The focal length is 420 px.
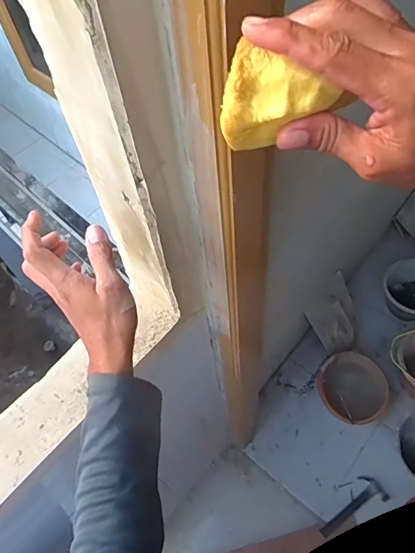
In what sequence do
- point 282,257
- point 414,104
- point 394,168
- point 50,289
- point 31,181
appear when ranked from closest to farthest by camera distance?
point 414,104, point 394,168, point 50,289, point 31,181, point 282,257

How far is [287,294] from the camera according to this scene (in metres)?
1.600

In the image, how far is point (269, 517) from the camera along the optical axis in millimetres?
1376

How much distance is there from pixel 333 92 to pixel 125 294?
259mm

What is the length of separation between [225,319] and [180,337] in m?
0.817

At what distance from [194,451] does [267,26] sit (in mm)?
1443

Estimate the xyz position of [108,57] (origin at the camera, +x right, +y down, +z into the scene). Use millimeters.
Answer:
(-75, -166, 321)

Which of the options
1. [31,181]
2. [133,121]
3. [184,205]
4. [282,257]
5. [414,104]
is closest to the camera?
[414,104]

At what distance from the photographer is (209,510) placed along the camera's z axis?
140.6cm

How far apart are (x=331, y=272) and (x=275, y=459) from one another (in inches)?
27.35

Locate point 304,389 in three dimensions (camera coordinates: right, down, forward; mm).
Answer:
(363, 423, 1580)

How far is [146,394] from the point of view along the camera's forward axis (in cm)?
43.7

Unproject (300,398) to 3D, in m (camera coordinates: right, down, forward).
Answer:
(0.342, 0.449, 1.561)

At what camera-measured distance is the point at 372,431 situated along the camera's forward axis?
1.413m

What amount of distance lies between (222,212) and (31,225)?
0.201 meters

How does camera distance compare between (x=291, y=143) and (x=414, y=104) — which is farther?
(x=291, y=143)

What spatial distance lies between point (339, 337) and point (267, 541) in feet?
2.295

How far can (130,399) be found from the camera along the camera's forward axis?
411 mm

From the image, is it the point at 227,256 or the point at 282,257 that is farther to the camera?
the point at 282,257

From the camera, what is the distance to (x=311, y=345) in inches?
64.44

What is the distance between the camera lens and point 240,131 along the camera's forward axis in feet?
0.846

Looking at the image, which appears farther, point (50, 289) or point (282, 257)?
point (282, 257)

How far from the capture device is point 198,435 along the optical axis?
1475 millimetres
